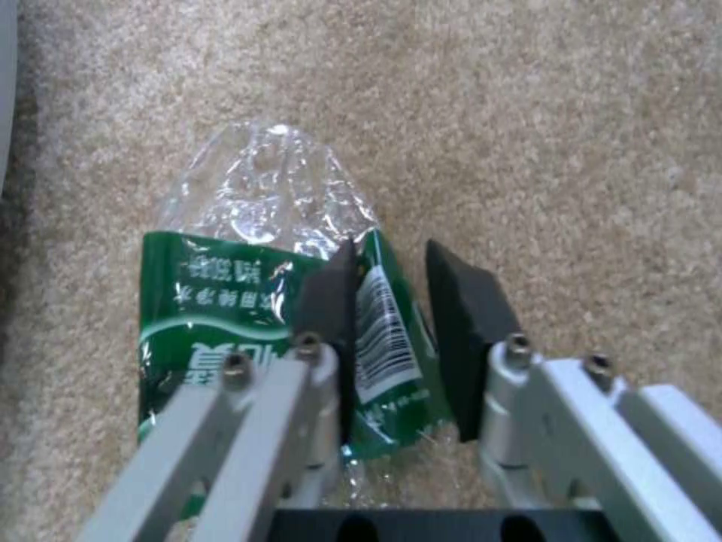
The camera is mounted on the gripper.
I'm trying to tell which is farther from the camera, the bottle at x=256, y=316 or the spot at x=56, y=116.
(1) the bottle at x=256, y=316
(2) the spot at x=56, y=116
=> 2
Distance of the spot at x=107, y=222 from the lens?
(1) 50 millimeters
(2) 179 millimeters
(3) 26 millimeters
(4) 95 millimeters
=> 2
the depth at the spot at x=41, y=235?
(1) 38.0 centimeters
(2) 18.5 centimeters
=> 2
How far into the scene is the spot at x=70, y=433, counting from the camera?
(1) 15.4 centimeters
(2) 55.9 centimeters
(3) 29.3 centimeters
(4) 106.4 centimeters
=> 1
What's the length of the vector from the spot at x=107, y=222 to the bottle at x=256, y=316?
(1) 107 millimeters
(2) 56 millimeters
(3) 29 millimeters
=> 1
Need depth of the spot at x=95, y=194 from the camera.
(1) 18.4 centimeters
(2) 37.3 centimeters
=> 1
